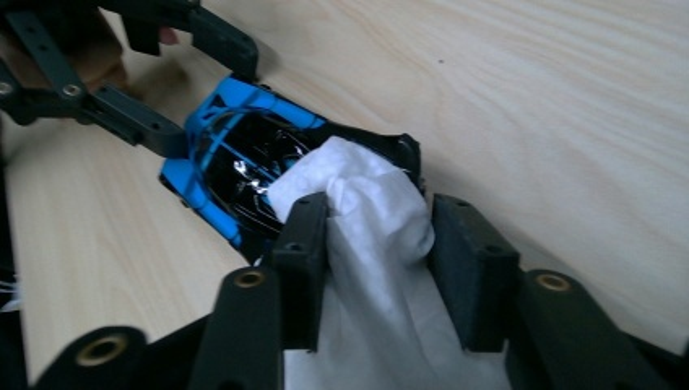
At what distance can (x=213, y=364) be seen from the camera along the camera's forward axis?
4.6 cm

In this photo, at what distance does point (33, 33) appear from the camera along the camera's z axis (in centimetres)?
15.3

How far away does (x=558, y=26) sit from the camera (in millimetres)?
137

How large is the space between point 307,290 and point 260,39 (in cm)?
19.6

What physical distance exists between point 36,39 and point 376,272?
179 mm

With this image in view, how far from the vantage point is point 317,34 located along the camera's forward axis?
19.8 centimetres

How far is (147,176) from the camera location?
0.22 metres

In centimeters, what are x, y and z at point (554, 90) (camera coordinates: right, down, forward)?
(7.7, -3.8, 12.8)

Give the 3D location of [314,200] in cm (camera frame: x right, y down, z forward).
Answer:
(-0.7, 0.2, 8.9)

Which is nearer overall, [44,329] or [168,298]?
[168,298]

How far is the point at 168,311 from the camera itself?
0.553 ft

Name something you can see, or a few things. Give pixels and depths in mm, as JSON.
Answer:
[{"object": "crumpled white wipe", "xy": [366, 212], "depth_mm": 85}]

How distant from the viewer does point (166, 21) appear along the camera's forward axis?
19.2cm

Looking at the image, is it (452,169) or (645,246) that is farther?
(452,169)

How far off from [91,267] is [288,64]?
0.543ft

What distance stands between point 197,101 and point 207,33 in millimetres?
49

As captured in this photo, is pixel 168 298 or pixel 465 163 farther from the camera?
pixel 168 298

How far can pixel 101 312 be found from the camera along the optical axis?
0.617 ft
